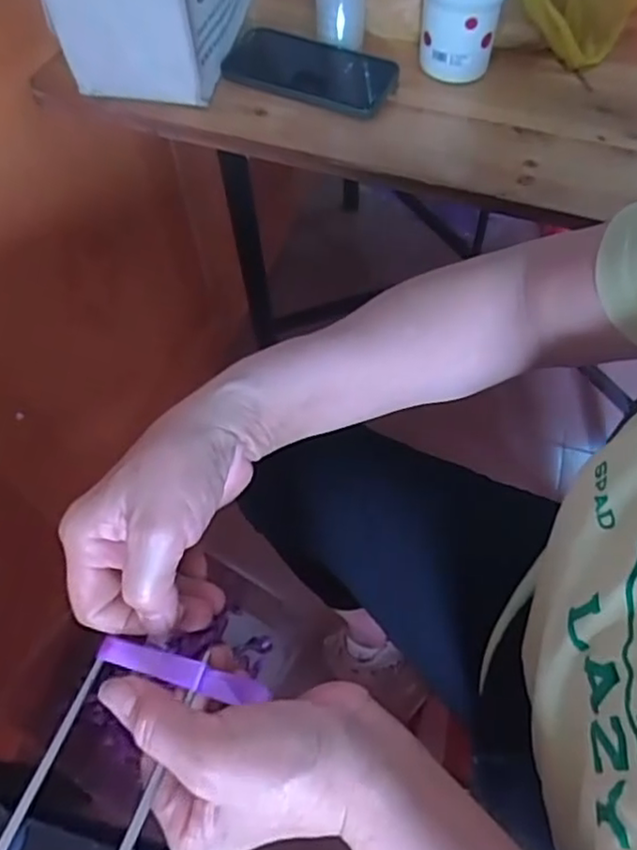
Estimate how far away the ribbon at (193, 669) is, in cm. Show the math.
Endpoints: (100, 646), (267, 700)
Real size: about 8.3 cm
Size in the image = sqrt((267 - 100)^2 + (700 - 646)^2) = 176 px
Focal length: about 640 px
Depth = focal length * real size / size in the image = 640 * 8.3 / 176 = 30.2 cm
